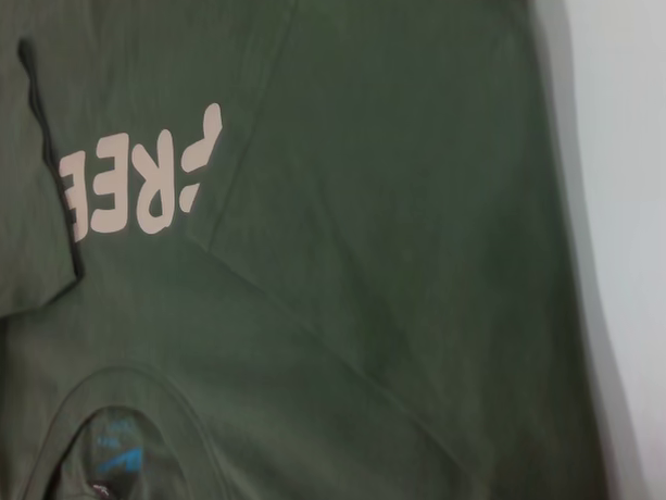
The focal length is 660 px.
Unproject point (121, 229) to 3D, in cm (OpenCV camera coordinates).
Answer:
(-11.6, -1.1, 36.3)

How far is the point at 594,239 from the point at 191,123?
0.665ft

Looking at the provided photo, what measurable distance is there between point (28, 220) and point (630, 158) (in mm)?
352

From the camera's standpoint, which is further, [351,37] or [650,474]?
[351,37]

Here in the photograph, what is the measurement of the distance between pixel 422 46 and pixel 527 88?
4.3 cm

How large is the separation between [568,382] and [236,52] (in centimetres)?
20.4

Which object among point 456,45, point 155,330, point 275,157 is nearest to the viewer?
point 456,45

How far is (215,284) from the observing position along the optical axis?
12.46 inches

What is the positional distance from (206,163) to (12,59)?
0.721 feet

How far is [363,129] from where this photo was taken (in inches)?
10.17

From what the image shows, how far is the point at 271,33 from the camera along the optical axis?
29.2 centimetres

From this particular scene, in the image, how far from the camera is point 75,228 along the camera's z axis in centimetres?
38.9

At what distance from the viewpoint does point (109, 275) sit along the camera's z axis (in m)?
0.367

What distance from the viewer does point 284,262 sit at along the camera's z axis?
0.279 metres

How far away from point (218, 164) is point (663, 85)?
0.625 feet

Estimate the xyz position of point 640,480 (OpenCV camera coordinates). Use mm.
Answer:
(93, 70, 199)

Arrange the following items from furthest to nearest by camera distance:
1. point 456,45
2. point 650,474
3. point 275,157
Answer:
point 275,157, point 456,45, point 650,474

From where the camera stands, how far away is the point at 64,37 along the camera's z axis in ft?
1.343

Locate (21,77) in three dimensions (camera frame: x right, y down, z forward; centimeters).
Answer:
(-20.4, -11.3, 44.0)

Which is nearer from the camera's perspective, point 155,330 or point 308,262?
point 308,262

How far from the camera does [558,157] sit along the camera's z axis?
0.216 metres

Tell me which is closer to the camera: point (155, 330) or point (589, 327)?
point (589, 327)

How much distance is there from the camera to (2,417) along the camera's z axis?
42.7 cm
